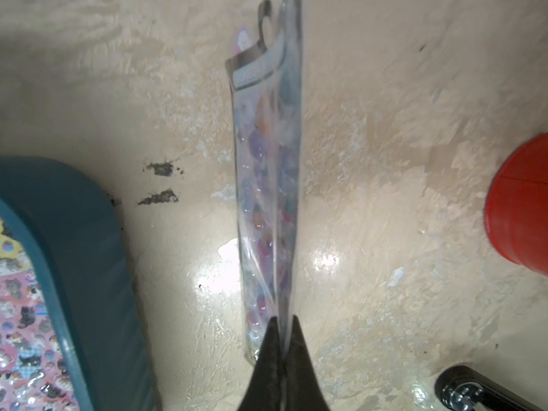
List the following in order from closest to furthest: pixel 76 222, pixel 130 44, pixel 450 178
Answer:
pixel 76 222, pixel 130 44, pixel 450 178

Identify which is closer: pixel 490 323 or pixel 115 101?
pixel 115 101

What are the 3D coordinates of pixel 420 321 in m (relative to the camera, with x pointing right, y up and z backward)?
(0.117, -0.086, -0.180)

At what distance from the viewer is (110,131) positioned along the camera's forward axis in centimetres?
14.0

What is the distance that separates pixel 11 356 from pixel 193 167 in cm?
18.0

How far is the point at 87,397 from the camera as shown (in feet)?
0.342

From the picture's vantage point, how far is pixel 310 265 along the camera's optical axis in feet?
0.538

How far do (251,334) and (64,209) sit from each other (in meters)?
0.134

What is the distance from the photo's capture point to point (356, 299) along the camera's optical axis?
172 millimetres

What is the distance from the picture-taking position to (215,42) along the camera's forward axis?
0.132 m

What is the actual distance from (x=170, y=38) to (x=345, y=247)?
162 millimetres

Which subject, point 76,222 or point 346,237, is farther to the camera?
point 346,237

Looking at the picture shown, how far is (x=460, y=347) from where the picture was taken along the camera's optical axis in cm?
18.8

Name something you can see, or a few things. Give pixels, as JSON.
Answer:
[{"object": "lilac sheet", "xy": [270, 160]}]

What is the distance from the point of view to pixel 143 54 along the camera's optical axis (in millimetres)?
132

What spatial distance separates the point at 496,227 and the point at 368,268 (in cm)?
9.0

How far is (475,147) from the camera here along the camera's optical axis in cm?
15.0

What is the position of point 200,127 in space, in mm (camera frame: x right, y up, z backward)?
(-44, 44, -141)
